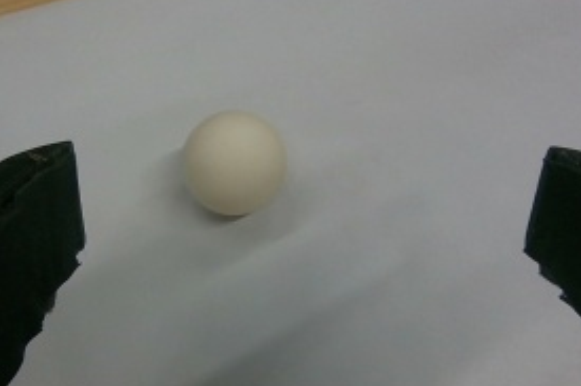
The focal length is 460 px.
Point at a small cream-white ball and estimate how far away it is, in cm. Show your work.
Position in the image: (233, 165)
Endpoints: (234, 112), (234, 218)
Apparent span = 218 − 112 = 106 px
Real span ≈ 3.9 cm
Depth = focal length × real span ÷ apparent span = 460 × 3.9 ÷ 106 = 16.9 cm
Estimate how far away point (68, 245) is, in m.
0.082
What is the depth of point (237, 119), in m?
0.168
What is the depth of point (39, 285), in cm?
7.4
